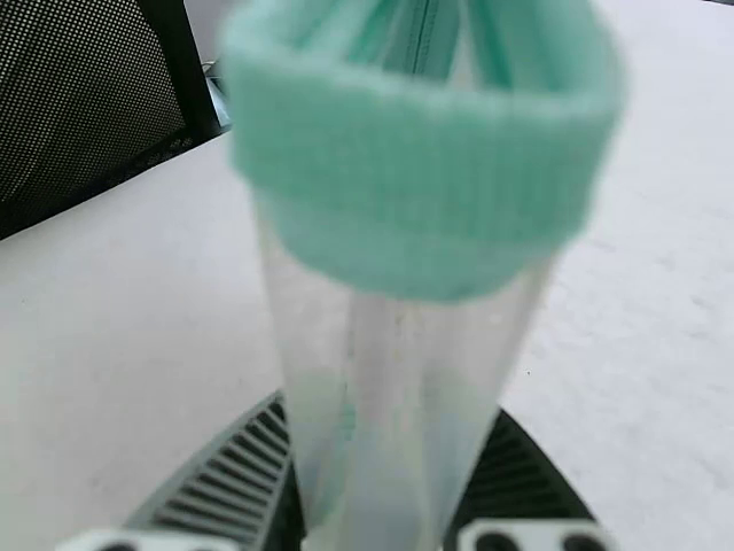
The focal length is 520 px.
Q1. Need to know the nearer one: the spot at pixel (708, 333) or the spot at pixel (225, 198).
(a) the spot at pixel (708, 333)
(b) the spot at pixel (225, 198)
A1. a

Q2. Work out how far the spot at pixel (664, 51) is from the camera's viewpoint.
(a) 283 mm
(b) 417 mm
A2. b

Q3. Could you estimate how far the spot at pixel (57, 444) is from the camera?
(a) 265 mm
(b) 170 mm
A3. a

Q4. how far between the spot at pixel (78, 232) and the spot at pixel (615, 483)
(a) 85 mm
(b) 40 mm
(c) 179 mm
(d) 378 mm
A4. d

Q5. depth of the spot at pixel (615, 483)
(a) 99 mm
(b) 205 mm
A5. b

Q6. How far off is the spot at pixel (78, 232) from whoever took this picture?
(a) 180 mm
(b) 384 mm
A6. b

Q7. Is the spot at pixel (235, 321) less than 700 mm away from where the picture was taken?
(a) Yes
(b) No
A7. a

